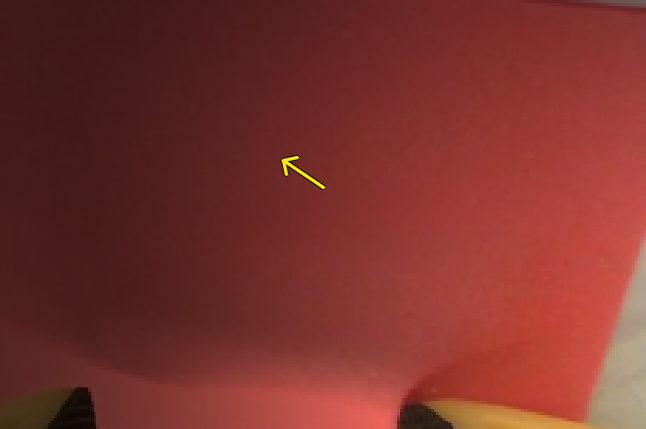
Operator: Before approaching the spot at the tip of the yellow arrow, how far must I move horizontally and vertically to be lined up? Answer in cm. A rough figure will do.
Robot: right 0 centimeters, then up 4 centimeters
